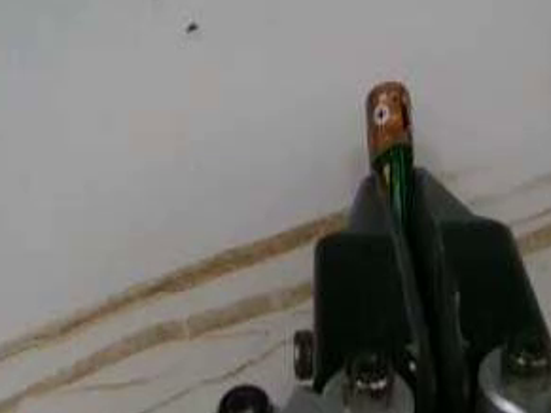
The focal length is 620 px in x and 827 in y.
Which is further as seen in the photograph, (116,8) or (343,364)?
(116,8)

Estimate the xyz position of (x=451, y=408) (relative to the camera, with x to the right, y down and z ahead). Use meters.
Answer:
(0.028, 0.024, 0.094)

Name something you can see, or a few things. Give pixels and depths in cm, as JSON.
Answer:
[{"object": "small battery", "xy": [391, 135], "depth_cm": 12.9}, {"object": "veined tabletop", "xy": [17, 124], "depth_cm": 17.7}]

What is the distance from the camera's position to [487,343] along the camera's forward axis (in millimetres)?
90

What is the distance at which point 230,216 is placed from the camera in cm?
14.5

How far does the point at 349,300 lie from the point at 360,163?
0.048 meters

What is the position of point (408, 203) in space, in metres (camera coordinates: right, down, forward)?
(0.027, 0.000, 0.122)

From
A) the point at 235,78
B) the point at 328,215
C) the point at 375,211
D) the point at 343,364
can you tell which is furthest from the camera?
the point at 235,78

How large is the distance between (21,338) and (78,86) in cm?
6.0

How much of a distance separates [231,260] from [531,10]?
0.299ft

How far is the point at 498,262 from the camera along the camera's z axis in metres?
0.099

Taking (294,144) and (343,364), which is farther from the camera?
(294,144)

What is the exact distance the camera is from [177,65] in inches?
6.84

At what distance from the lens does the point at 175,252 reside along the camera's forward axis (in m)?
0.143

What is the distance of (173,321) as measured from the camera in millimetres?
135

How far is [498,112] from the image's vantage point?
14.1 cm

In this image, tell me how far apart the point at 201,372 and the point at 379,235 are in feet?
0.144

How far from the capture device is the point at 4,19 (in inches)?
7.97
